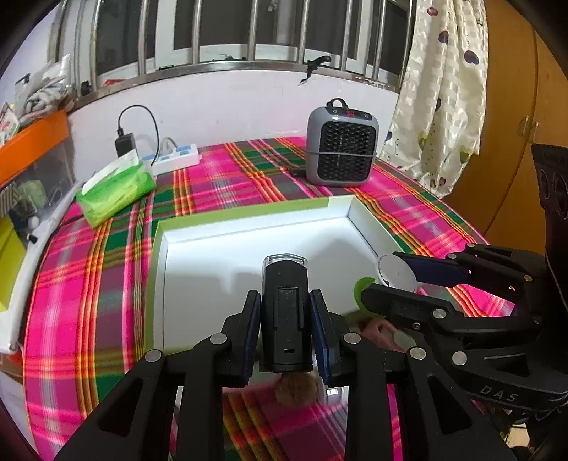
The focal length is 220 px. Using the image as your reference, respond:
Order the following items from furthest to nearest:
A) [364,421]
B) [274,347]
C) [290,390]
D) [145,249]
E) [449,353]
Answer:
[145,249] > [290,390] > [274,347] > [449,353] > [364,421]

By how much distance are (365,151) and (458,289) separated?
0.25m

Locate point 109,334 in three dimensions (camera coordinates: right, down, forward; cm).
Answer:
(-16.7, 9.0, 14.5)

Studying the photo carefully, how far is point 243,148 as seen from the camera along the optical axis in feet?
1.57

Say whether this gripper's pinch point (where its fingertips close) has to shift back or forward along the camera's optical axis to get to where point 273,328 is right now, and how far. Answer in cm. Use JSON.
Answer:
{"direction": "back", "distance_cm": 2.8}

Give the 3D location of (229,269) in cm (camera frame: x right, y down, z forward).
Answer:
(-5.6, 2.9, 21.6)

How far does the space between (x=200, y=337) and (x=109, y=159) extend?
0.56 metres

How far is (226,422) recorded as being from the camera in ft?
0.37

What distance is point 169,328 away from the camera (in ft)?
0.53

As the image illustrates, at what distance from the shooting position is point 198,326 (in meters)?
0.17

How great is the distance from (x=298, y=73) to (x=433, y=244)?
0.53 m

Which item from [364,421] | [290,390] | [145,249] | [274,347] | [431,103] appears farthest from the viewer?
[431,103]

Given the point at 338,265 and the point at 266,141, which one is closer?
the point at 338,265

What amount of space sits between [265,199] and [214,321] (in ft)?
0.64

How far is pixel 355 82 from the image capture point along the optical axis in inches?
20.52

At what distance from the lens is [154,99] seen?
378 mm

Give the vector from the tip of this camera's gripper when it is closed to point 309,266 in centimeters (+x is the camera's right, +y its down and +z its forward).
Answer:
(2.7, -0.8, 9.5)

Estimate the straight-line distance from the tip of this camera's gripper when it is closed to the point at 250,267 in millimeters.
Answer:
96

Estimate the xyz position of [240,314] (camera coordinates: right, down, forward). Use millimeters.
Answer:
(-21, 35, 99)

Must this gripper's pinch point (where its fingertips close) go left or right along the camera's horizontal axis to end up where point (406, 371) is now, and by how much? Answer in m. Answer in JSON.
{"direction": "right", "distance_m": 0.044}

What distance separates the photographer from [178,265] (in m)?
0.21

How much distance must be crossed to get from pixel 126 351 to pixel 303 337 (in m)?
0.16

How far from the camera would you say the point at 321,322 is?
88 millimetres

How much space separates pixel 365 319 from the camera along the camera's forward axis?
0.17 meters

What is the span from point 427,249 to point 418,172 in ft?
2.10

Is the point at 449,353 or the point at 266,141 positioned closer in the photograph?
the point at 449,353

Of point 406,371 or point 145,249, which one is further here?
point 145,249
